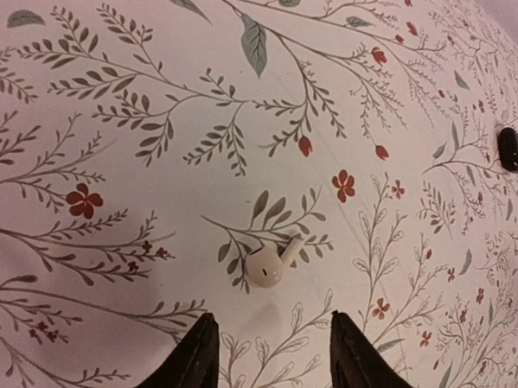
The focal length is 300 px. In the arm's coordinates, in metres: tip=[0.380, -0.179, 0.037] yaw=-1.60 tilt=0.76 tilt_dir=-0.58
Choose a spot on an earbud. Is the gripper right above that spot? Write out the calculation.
Earbud: at (265, 266)
Where the gripper would land: (241, 304)
Offset right in the image ~ 0.010 m
Offset up in the image ~ 0.017 m
Image right, in the arm's axes = (cos(yaw), sin(yaw)) = (cos(-1.60), sin(-1.60)) = (-0.029, -1.000)
Image up, in the arm's axes = (-sin(yaw), cos(yaw)) = (1.000, -0.029)
Move = offset right * image right + offset up * image up = 0.010 * (-0.029, -1.000) + 0.017 * (1.000, -0.029) = (0.017, -0.010) m
New position = tip + move = (0.380, -0.179) + (0.017, -0.010) = (0.397, -0.189) m
Length of the move = sqrt(0.017**2 + (-0.010)**2) = 0.01972 m
Lined up (within 0.02 m)? 0.01972 < 0.02, so yes
